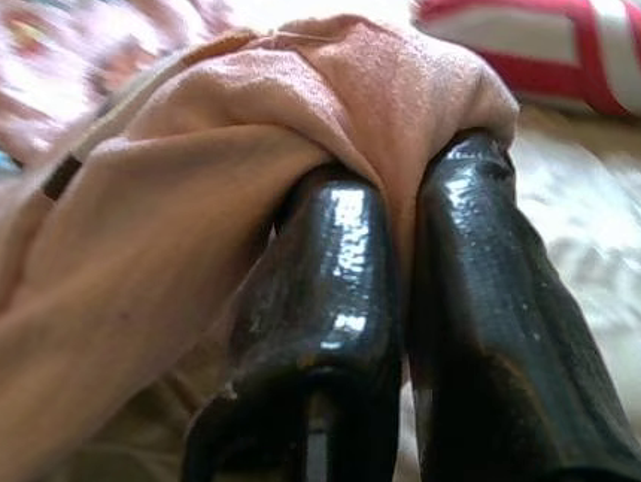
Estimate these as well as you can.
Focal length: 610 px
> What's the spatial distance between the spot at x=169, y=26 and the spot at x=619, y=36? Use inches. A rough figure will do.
28
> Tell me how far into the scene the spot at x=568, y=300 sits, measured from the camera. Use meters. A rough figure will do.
0.06
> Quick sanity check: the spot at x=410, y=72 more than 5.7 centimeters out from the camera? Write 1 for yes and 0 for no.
1
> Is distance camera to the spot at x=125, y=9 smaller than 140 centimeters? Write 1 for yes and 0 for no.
1
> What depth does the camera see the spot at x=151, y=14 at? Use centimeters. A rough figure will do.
94
